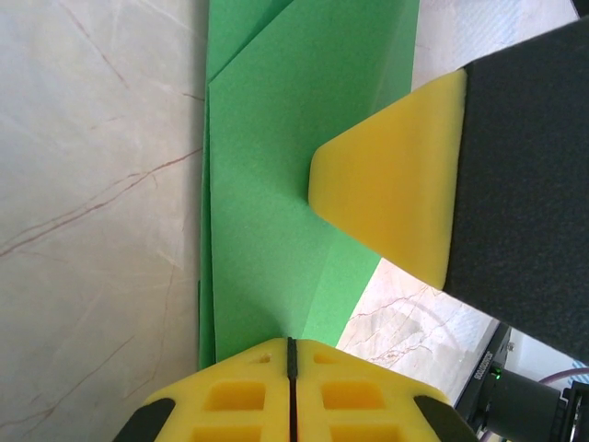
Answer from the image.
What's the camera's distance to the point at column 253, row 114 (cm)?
About 8.0 cm.

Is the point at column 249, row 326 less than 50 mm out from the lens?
no

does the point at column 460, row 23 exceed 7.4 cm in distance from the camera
yes

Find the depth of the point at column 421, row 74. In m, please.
Looks like 0.146 m.

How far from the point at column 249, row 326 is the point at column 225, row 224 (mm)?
The distance is about 28 mm.

